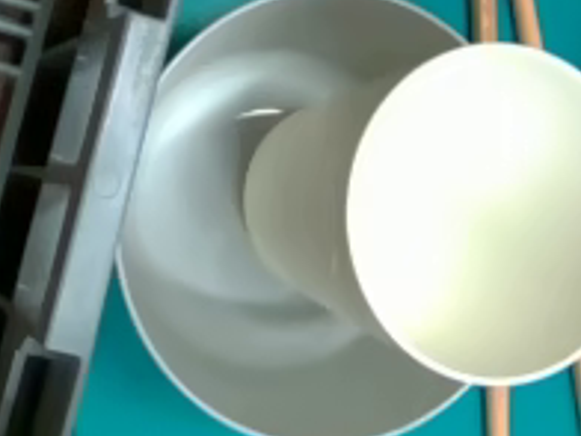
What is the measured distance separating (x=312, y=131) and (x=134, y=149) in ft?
0.238

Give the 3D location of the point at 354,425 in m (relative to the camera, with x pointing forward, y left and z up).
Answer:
(0.274, -0.016, -0.056)

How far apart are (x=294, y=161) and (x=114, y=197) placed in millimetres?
78

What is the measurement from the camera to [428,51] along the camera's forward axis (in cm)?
27.1

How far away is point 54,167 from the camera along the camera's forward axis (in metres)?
0.202

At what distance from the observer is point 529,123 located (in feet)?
0.770

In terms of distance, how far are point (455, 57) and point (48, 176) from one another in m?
0.092

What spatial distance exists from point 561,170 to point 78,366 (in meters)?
0.126

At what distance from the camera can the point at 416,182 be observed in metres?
0.224

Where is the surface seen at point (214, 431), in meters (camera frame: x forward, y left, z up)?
(0.299, 0.024, -0.064)

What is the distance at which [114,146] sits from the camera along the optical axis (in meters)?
0.179

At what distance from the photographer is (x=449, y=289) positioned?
9.14 inches

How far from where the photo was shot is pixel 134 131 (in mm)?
181

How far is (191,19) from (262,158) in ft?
0.161

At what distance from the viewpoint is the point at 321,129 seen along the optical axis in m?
0.239

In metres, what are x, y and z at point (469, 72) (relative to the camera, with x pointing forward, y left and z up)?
(0.223, -0.038, 0.032)

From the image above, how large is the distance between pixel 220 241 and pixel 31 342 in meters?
0.112

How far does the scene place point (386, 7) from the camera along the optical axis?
26.0cm
